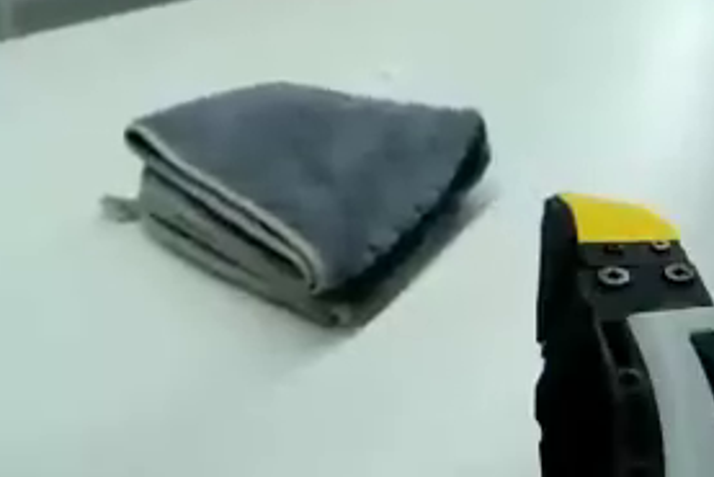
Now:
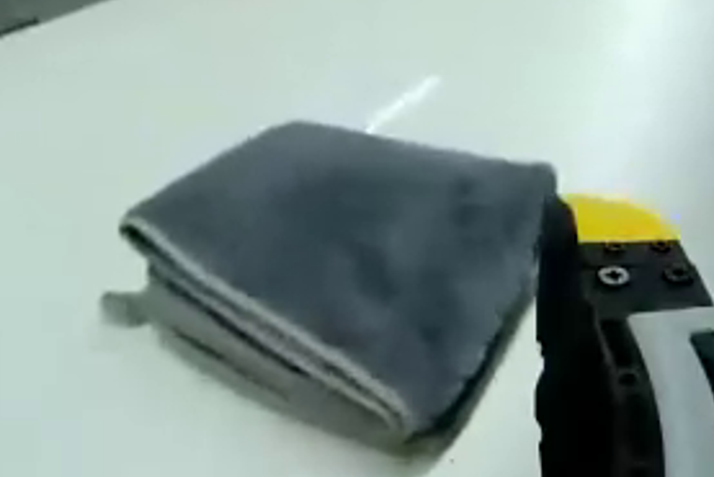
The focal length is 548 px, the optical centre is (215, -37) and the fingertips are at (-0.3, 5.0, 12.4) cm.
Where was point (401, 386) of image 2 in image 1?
[320, 247]
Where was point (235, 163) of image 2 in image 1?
[225, 99]
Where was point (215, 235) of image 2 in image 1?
[198, 140]
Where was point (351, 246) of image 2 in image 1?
[301, 152]
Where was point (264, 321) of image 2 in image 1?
[224, 196]
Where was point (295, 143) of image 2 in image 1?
[275, 92]
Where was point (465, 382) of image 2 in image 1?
[377, 255]
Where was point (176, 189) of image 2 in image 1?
[175, 109]
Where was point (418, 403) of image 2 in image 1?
[332, 261]
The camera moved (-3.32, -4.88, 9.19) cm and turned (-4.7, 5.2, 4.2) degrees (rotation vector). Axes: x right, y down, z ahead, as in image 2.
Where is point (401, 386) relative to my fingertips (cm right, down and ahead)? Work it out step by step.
Same point in image 1: (320, 247)
Lens distortion: too large to triangulate
Depth ~ 15.0 cm
Right of the camera ~ 6.9 cm
Down from the camera ~ 15.8 cm
Offset = (right, down, depth) - fingertips = (6.9, 15.8, 15.0) - (-0.3, 5.0, 12.4) = (7.2, 10.8, 2.6) cm
Between the fingers? no
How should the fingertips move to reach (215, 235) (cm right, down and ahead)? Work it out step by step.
Same point in image 1: (198, 140)
Lens distortion: too large to triangulate
Depth ~ 24.5 cm
Right of the camera ~ 0.0 cm
Down from the camera ~ 13.3 cm
Offset = (right, down, depth) - fingertips = (0.0, 13.3, 24.5) - (-0.3, 5.0, 12.4) = (0.3, 8.3, 12.1) cm
Between the fingers? no
